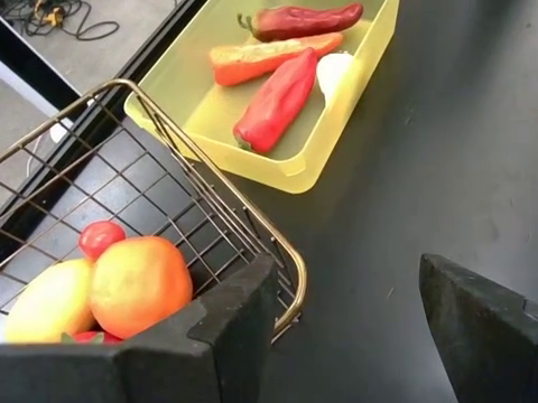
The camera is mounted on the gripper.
Q1. Would the red fruit at (103, 233) remain out ahead of the end effector after it moves 200 millimetres forward? (yes/no)
A1. no

Q2. How should the jaws travel relative to themselves to get to the orange fruit at (140, 291)? Measure in mm. A rough figure will do. Answer in a sentence.
A2. Reaching the orange fruit at (140, 291) means the fingers travel 131 millimetres to the left, 84 millimetres down and 115 millimetres forward.

Q3. The red fruit at (103, 233), relative to the gripper: left side or right side? Answer in a sentence.
A3. To bring the tool in line with the red fruit at (103, 233), nudge it left.

